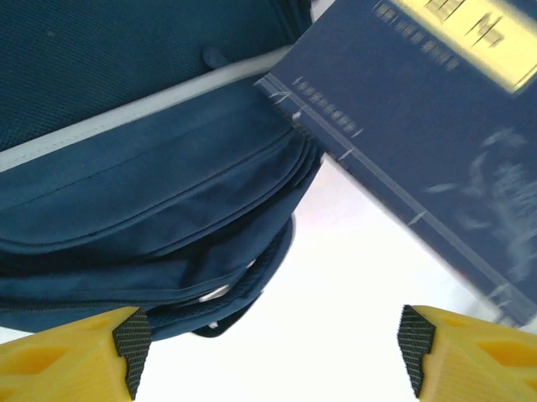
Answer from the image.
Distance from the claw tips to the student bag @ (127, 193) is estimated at 134 mm.
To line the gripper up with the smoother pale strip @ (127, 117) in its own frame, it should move 85 mm to the left and 33 mm up.
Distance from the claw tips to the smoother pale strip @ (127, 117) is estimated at 153 mm.
